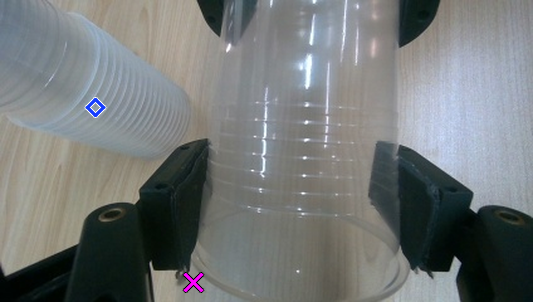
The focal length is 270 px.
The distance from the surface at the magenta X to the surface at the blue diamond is 5.3 inches.
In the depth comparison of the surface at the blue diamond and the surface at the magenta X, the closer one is the surface at the blue diamond.
